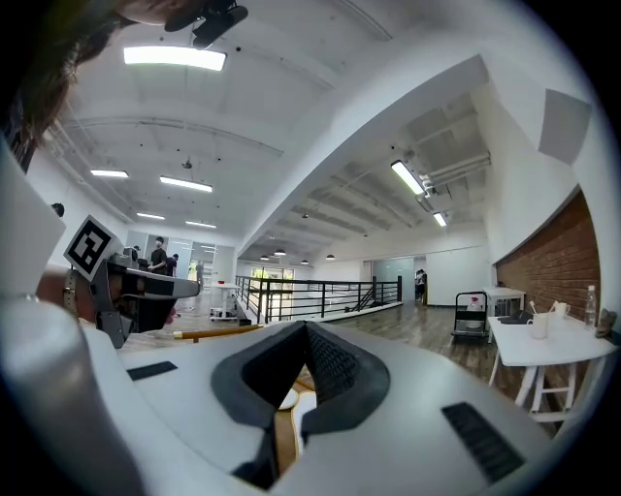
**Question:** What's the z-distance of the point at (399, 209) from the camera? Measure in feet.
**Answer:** 14.7 feet

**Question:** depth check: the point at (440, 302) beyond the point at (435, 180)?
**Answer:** yep

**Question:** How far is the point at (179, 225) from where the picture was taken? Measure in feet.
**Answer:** 16.7 feet

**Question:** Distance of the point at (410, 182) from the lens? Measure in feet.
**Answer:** 7.5 feet

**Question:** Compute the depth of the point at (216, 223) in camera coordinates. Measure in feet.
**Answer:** 18.8 feet

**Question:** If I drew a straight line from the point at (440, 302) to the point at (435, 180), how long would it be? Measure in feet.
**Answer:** 15.1 feet

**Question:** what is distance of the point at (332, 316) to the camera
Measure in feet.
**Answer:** 11.7 feet

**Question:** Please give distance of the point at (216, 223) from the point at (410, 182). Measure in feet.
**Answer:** 22.5 feet

